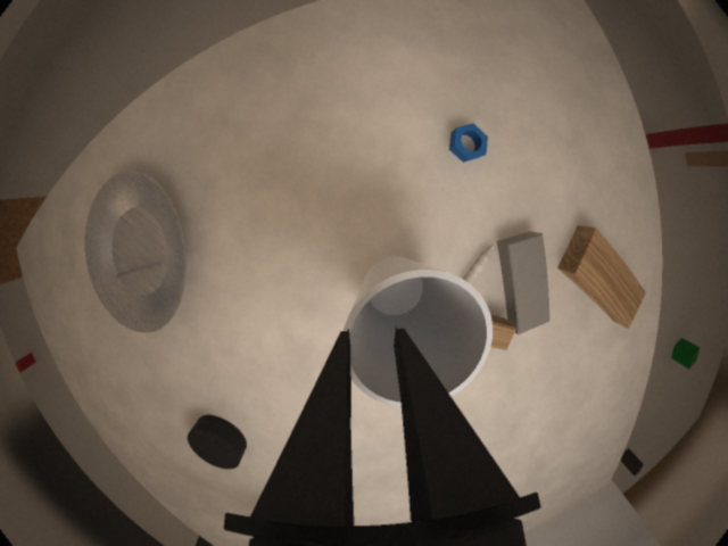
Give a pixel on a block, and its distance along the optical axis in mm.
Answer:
[502, 332], 195 mm

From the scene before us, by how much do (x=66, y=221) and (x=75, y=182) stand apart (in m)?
0.051

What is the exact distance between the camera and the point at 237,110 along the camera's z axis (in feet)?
0.587

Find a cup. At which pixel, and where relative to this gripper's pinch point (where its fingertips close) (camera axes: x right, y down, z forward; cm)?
(428, 321), offset (4.0, 0.6, 7.2)

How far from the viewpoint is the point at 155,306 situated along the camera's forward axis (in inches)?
7.97

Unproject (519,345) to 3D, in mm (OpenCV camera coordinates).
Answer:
(146, 68, 226)

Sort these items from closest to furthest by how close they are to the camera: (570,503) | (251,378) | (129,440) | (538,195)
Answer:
(538,195), (251,378), (129,440), (570,503)

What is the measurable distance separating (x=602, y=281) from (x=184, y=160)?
383 mm

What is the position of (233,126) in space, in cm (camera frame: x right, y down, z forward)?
(-10.4, -11.6, 18.2)

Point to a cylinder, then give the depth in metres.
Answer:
(217, 441), 0.219 metres

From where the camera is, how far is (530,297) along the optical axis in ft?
0.638

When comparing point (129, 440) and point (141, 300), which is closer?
point (141, 300)

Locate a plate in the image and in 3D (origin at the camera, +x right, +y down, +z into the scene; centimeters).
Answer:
[131, 242], at (-22.0, -2.9, 19.6)

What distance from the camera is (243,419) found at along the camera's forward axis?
24.1 cm

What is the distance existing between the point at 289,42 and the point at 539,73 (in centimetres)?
22.3

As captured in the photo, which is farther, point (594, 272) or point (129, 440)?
point (129, 440)

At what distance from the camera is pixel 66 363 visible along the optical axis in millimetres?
235

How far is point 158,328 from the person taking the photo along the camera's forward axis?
0.648 feet

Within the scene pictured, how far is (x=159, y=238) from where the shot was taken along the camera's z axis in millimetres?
196

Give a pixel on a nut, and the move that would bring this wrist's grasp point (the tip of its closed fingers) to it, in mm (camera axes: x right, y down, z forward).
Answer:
[474, 137], offset (81, -130, 70)

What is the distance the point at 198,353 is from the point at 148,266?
9.4cm

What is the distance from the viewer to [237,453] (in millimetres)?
223
